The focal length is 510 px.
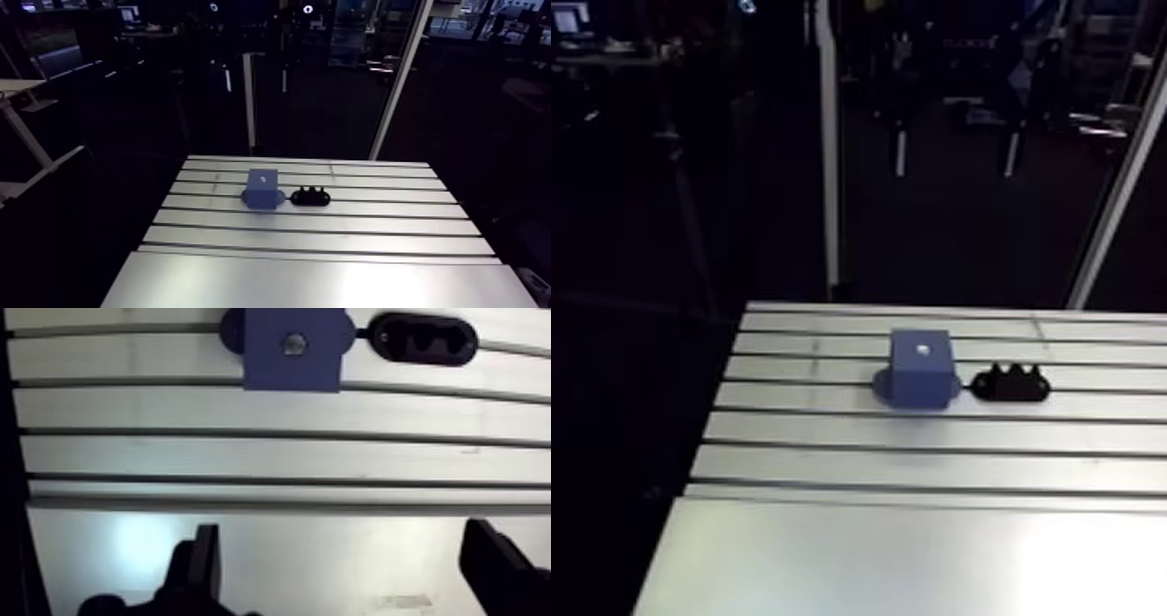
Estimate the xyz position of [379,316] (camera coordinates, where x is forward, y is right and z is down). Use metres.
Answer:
(0.432, 0.094, -0.130)

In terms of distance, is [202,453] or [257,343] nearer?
[257,343]

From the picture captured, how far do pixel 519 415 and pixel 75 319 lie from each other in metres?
0.445

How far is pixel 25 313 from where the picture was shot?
412 mm

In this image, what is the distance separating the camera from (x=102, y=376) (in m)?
0.443

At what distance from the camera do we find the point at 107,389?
449mm

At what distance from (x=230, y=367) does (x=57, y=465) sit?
202 mm

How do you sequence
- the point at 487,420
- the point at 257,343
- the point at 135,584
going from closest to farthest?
the point at 257,343
the point at 487,420
the point at 135,584

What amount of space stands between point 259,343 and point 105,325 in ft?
0.522

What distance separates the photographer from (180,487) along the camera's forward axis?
1.629 ft

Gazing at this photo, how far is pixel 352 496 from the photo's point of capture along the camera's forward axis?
1.669 ft

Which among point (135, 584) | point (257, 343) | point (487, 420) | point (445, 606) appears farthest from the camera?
point (445, 606)

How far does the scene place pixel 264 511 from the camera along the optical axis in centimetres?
50.1

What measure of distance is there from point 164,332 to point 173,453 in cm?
11.8

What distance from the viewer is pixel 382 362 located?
452 mm

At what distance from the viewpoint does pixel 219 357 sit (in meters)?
0.443

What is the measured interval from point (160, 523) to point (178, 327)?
0.642ft

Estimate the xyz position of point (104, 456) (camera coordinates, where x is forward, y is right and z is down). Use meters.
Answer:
(0.477, -0.168, -0.006)

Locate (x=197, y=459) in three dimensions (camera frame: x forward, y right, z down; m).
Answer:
(0.484, -0.075, -0.003)

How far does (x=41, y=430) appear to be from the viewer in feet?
1.533

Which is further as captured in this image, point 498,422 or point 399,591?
point 399,591

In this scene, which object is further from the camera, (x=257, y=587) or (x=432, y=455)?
(x=257, y=587)

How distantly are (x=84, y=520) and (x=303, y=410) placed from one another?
24.9cm
